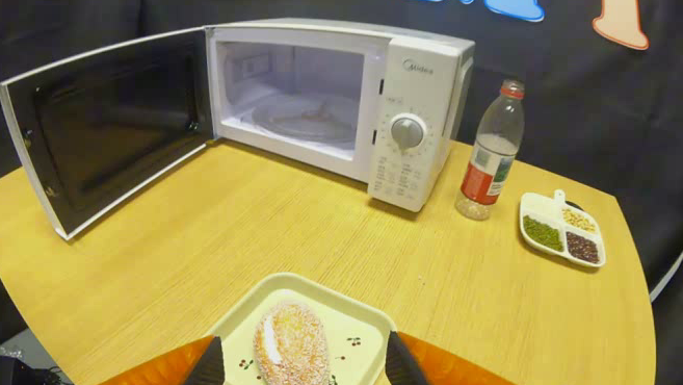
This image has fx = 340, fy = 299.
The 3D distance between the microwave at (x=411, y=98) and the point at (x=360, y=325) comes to 27.9 cm.
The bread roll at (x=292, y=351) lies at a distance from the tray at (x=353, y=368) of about 6.5 cm.
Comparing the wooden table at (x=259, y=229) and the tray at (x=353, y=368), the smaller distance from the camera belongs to the tray.
